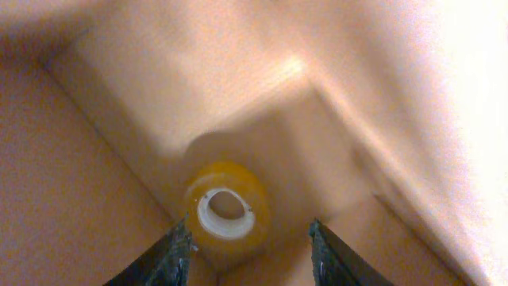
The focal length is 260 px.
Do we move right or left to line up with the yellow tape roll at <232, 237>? left
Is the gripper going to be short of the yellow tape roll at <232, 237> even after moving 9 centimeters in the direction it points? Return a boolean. false
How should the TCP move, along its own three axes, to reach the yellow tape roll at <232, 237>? left by 1.3 centimeters, down by 5.8 centimeters and forward by 5.8 centimeters
